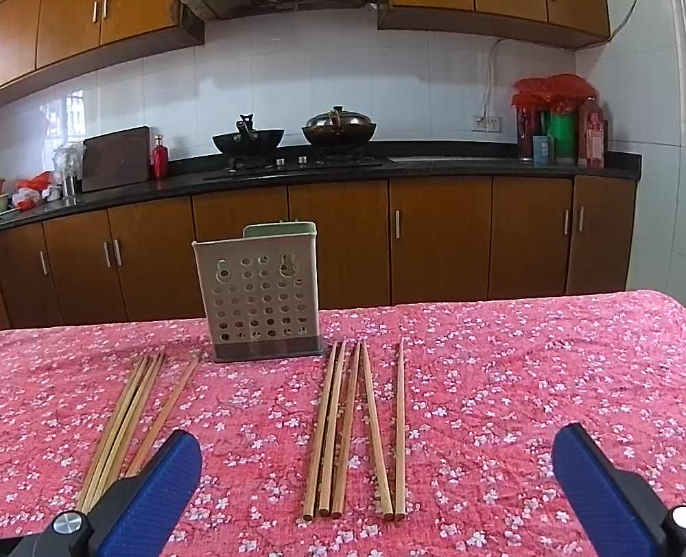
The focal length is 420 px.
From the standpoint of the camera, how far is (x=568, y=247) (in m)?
1.67

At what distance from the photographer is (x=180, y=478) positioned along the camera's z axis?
94 mm

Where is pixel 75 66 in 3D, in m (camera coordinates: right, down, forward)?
(-1.407, -1.117, 1.674)

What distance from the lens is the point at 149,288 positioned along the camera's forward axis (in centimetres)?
165.4

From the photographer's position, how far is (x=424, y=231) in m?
1.64

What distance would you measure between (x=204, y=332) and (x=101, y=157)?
194.1 centimetres

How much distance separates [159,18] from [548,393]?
1992 millimetres

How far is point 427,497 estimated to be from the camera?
10.41 inches

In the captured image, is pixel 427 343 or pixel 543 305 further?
pixel 543 305

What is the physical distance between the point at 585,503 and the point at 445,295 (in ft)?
5.56

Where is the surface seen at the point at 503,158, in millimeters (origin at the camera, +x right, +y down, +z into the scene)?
(825, -640, 2047)

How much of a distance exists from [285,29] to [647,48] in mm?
1753

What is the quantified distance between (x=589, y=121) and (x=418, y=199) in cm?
96.8

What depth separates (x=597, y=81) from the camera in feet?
5.85

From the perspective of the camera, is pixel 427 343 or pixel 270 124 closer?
pixel 427 343

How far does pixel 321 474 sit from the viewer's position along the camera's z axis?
29.6 centimetres

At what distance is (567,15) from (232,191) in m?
1.75

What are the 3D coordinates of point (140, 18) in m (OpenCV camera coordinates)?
(-0.934, -1.184, 1.488)

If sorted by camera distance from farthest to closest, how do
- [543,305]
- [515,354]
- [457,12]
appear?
[457,12]
[543,305]
[515,354]

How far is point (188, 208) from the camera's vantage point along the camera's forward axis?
1.57 m

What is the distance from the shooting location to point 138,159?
6.473ft

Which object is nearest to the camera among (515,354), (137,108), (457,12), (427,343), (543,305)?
(515,354)

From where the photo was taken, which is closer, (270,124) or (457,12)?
(457,12)
